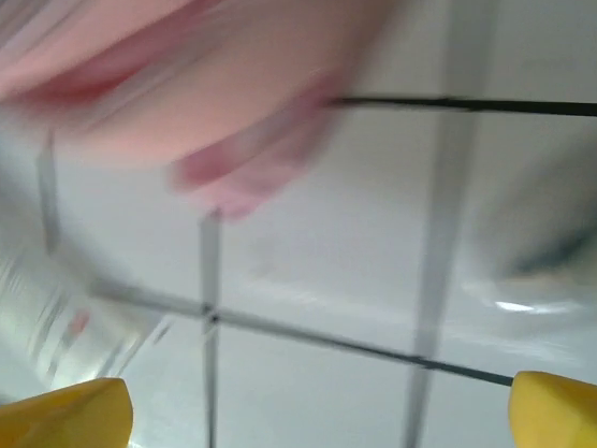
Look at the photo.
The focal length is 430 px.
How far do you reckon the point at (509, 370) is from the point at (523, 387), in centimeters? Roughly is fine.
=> Close to 8 centimeters.
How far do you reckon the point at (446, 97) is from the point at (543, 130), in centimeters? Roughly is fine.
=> Close to 3 centimeters.
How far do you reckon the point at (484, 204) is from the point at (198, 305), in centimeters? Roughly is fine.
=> Close to 14 centimeters.
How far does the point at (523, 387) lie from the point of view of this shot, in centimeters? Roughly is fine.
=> Around 8 centimeters.
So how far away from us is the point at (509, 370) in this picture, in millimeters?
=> Approximately 156 millimeters.
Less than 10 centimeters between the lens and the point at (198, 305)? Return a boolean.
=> False
